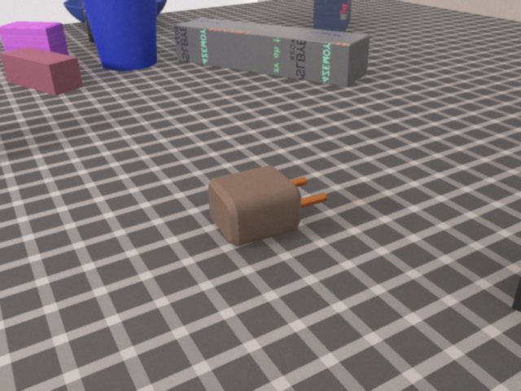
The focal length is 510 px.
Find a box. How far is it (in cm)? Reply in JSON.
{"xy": [274, 50], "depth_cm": 45.1}
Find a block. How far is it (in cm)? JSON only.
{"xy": [42, 70], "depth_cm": 42.4}
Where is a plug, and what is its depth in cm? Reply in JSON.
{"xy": [257, 204], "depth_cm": 21.8}
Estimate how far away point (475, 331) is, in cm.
18.0
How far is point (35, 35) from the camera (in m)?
0.485
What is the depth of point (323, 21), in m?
0.618
